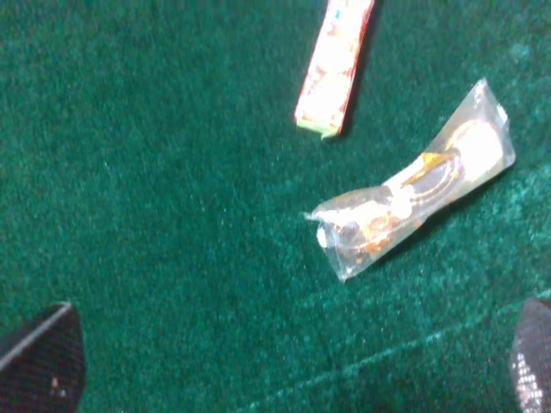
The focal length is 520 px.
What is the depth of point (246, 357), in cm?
31.7
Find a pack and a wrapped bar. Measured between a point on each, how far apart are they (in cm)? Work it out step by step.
Pack: pixel (334, 64), depth: about 32.5 cm
Wrapped bar: pixel (412, 189), depth: about 28.8 cm
Offset in the image plane: about 8.7 cm
Depth offset = 32.5 - 28.8 = 3.7 cm
Total distance = sqrt(offset in the image plane^2 + depth offset^2) = sqrt(8.7^2 + 3.7^2) = 9.5 cm
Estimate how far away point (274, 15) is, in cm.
35.2
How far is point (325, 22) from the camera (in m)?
0.329
